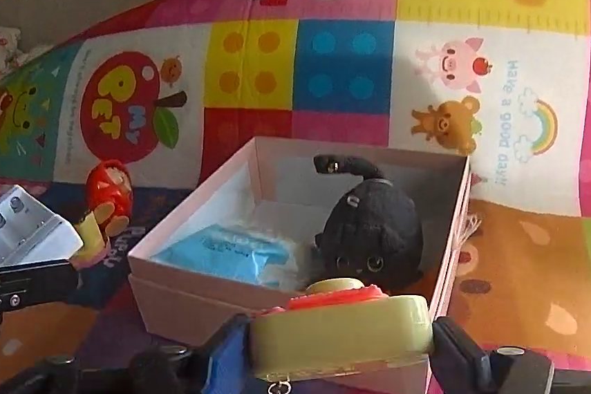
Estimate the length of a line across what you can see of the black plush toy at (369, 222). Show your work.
True size ≈ 6.3 cm
Opposite edges: (325, 223), (419, 222)
Apparent size = √((419 − 325)² + (223 − 222)²) = 94 px
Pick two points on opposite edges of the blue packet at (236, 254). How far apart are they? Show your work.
True size ≈ 7.1 cm
Opposite edges: (177, 241), (280, 265)
Apparent size = √((280 − 177)² + (265 − 241)²) = 106 px
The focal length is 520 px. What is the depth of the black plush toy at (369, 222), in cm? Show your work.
Depth = focal length × true size ÷ apparent size = 520 × 6.3 ÷ 94 = 34.9 cm
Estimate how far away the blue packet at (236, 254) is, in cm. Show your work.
Depth = focal length × true size ÷ apparent size = 520 × 7.1 ÷ 106 = 34.8 cm
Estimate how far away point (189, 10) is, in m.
0.55
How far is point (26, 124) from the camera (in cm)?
56.9
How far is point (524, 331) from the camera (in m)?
0.33
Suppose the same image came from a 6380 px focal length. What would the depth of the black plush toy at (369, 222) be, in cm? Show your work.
Depth = focal length × true size ÷ apparent size = 6380 × 6.3 ÷ 94 = 427.6 cm
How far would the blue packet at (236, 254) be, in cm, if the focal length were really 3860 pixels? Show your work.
Depth = focal length × true size ÷ apparent size = 3860 × 7.1 ÷ 106 = 258.5 cm
